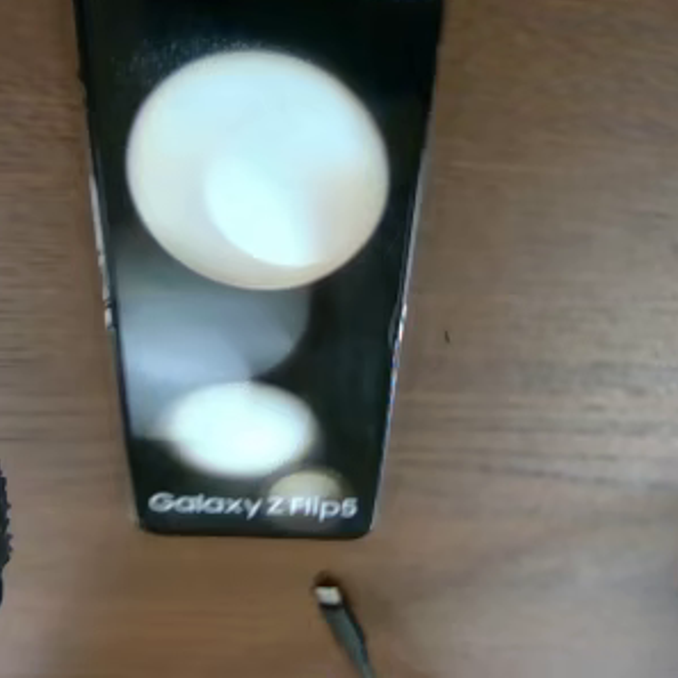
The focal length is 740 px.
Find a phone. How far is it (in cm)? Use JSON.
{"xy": [259, 46], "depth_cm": 14.6}
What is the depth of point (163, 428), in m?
0.198
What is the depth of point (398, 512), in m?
0.227
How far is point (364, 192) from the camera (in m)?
0.164
